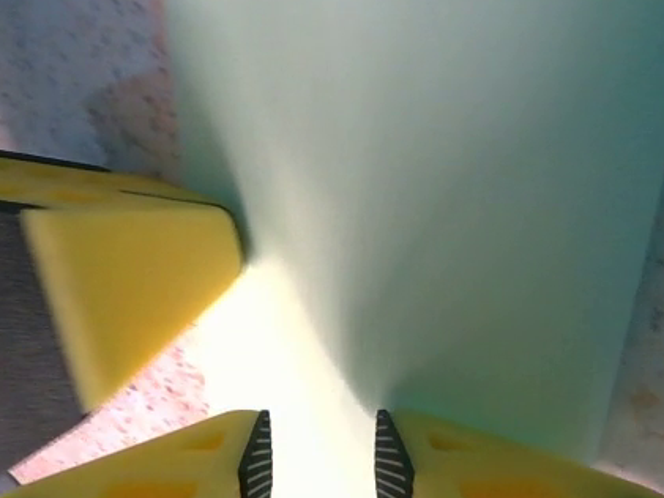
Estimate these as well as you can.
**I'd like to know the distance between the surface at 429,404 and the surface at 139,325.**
52 mm

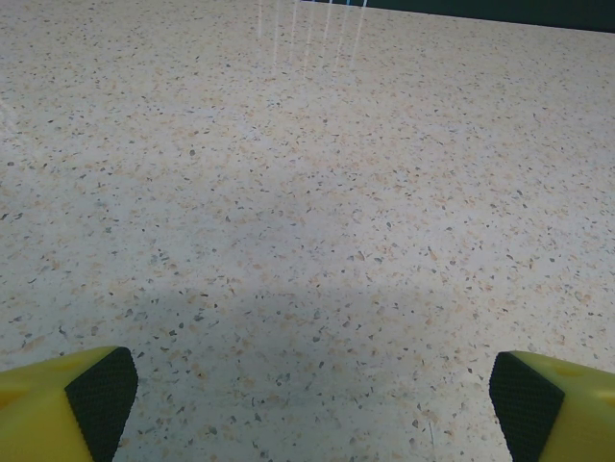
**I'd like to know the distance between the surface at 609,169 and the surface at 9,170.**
394 mm

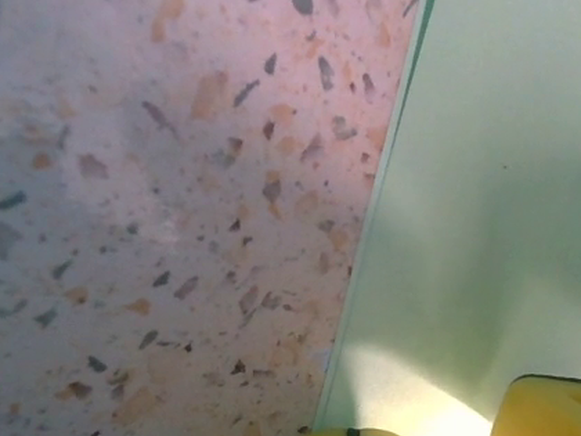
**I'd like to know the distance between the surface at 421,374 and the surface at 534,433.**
22 mm

